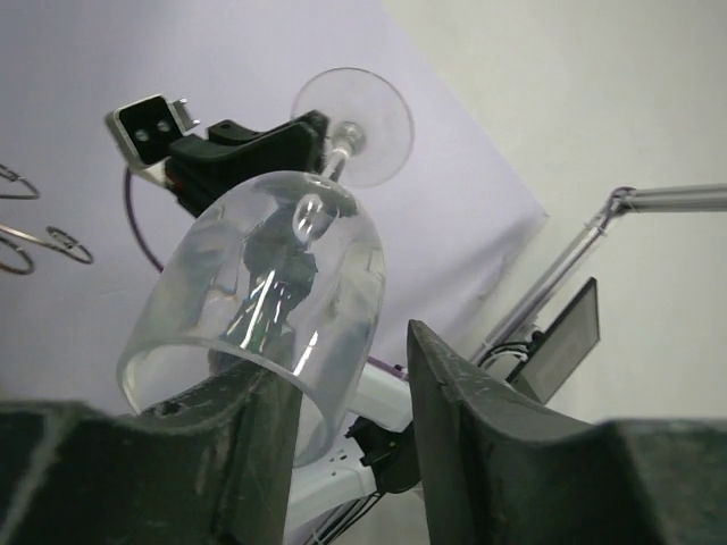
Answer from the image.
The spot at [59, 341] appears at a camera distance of 69.6 cm.
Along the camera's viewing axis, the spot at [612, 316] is 105.3 cm out.
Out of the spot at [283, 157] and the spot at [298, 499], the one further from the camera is the spot at [298, 499].
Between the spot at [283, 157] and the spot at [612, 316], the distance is 103.9 cm.
